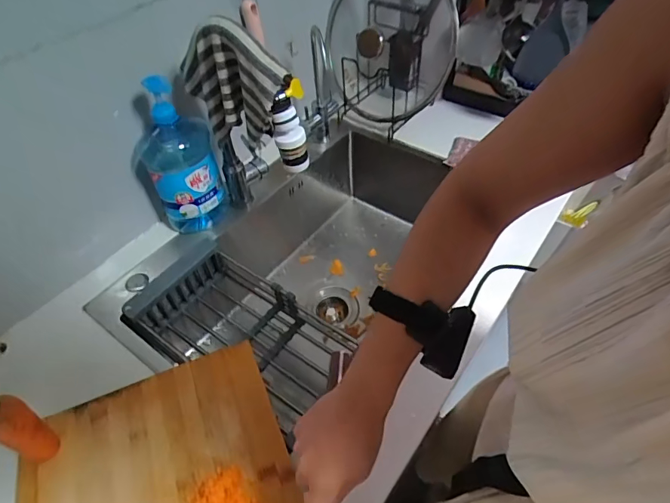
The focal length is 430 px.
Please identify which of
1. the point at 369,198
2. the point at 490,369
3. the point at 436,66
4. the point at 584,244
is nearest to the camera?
the point at 584,244

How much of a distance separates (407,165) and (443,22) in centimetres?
31.6

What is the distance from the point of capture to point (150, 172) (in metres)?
0.697

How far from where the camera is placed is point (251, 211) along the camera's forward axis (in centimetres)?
86.2

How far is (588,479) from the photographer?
9.86 inches

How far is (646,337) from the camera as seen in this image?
21.7 cm

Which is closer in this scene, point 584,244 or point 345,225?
point 584,244

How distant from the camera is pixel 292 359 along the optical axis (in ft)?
2.381

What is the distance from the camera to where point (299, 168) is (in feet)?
2.101

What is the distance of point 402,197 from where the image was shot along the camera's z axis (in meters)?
1.132

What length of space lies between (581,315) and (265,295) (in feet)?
1.934

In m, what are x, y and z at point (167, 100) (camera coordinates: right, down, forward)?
(-0.252, -0.227, 0.653)

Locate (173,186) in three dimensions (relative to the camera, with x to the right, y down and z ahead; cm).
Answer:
(-26.7, -10.8, 71.9)

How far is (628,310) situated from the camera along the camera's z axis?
23.2 cm

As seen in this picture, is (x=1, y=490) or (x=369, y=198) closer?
(x=1, y=490)

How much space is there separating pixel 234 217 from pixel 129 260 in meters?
0.200

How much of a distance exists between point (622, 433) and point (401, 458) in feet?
1.098

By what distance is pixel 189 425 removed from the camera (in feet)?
1.780

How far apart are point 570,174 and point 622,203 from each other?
0.294 feet

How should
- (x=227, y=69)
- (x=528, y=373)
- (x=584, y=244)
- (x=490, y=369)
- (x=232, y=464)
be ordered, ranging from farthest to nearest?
(x=490, y=369) > (x=227, y=69) > (x=232, y=464) > (x=528, y=373) > (x=584, y=244)

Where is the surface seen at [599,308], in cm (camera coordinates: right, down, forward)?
(14.8, 3.2, 24.3)

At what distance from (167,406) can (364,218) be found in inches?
26.19

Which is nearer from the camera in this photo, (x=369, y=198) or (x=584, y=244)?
(x=584, y=244)
